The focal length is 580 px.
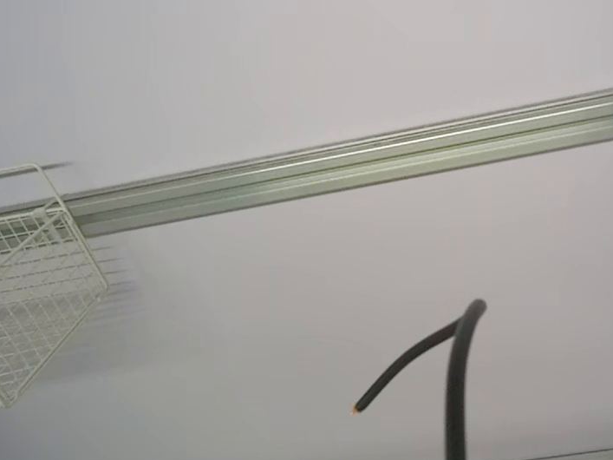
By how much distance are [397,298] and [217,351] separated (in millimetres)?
211

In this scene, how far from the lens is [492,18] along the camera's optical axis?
44.2 centimetres

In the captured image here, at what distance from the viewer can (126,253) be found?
0.635m

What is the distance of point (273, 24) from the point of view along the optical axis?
489 millimetres

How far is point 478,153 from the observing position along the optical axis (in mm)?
480

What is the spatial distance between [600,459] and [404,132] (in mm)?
417

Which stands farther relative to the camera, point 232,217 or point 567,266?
point 232,217

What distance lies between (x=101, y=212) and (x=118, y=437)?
306mm

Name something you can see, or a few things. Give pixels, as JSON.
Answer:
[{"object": "black cable", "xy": [453, 423]}]

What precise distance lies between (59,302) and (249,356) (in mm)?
195

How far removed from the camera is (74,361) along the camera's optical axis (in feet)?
2.377

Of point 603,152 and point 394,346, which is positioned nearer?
point 603,152

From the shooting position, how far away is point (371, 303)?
1.967 ft

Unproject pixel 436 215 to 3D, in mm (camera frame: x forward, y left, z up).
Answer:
(535, -123, 13)

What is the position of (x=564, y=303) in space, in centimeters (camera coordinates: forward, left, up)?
(54.7, -26.0, -7.0)

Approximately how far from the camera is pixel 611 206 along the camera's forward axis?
0.488 m

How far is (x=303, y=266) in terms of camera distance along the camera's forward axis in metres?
0.596
